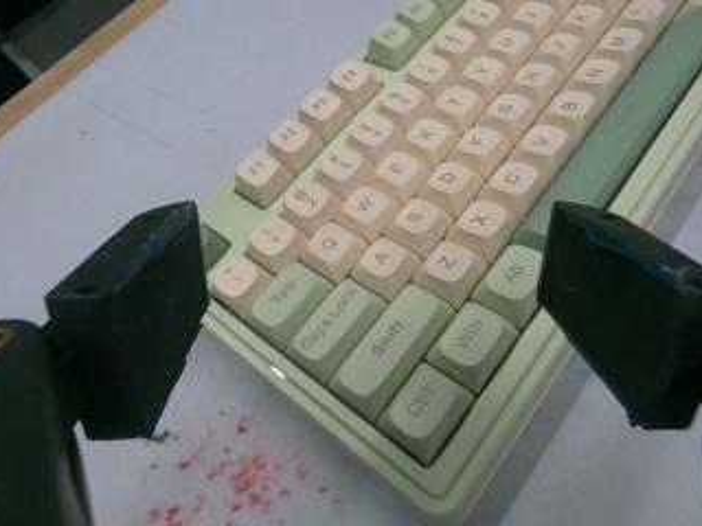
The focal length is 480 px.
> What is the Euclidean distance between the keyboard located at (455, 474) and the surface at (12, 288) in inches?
9
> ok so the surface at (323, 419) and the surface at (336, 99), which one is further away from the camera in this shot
surface at (336, 99)
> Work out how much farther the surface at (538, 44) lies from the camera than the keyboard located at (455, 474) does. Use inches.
3
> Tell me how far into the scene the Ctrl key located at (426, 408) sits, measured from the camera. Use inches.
5
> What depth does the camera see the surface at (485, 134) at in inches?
7
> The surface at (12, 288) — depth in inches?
10
